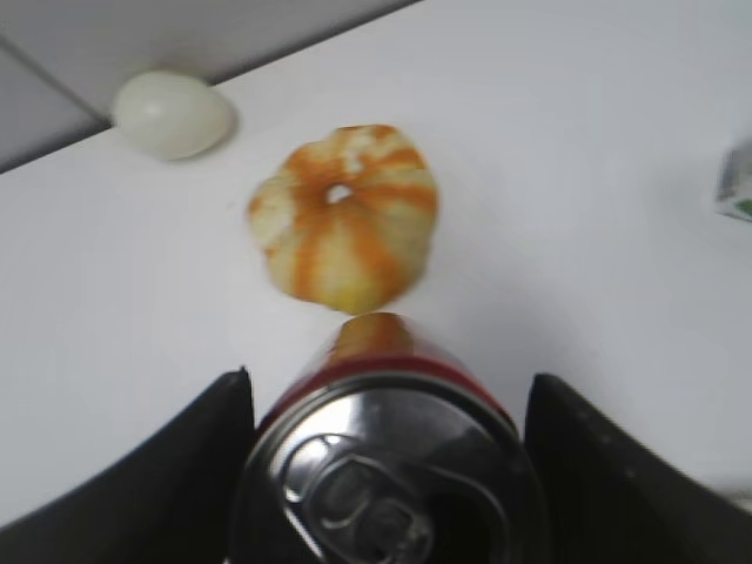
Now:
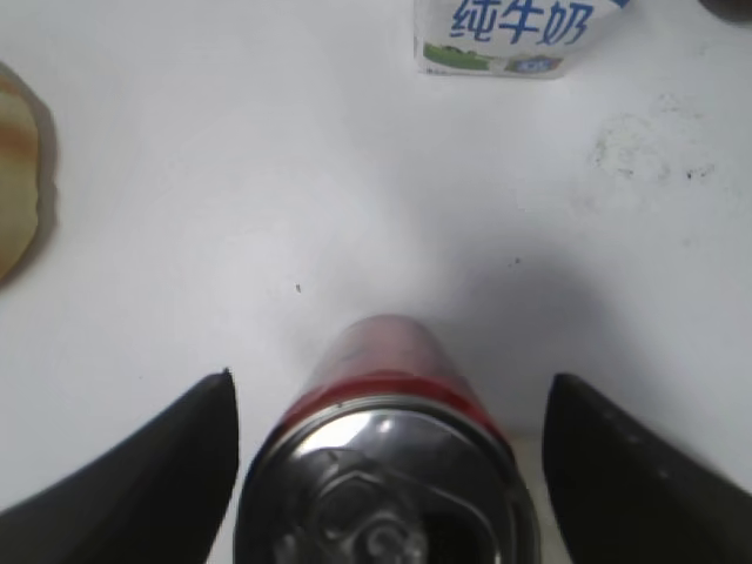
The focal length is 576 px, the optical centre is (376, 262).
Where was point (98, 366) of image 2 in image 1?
hidden
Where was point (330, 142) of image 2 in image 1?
[640, 247]
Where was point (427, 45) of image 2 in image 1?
[746, 200]
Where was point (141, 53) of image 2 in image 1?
[509, 157]
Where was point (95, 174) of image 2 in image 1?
[461, 237]
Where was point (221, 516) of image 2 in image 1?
on the gripper
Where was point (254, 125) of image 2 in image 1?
[584, 224]
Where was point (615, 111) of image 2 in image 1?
out of view
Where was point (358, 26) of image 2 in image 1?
[674, 167]
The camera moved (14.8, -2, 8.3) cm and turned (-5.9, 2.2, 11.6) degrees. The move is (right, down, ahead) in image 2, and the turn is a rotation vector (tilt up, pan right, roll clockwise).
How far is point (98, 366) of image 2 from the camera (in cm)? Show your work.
Match in image 1: hidden, so can't triangulate
Estimated depth ≈ 24.5 cm
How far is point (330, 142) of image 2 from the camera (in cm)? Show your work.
Match in image 1: (640, 247)
Lens distortion: small
With the camera's turn undone = (640, 247) rotated by (5.9, -2.2, -11.6) degrees = (603, 138)
Parallax in x = 603 - 330 = 273 px
Pixels from centre = 603 - 376 = 227 px
Depth = (focal length · move right - pixels from centre · move ahead) / parallax = (576 · 14.8 - 227 · 8.3) / 273 = (8524.8 - 1884.1) / 273 = 6640.7 / 273 = 24.3 cm
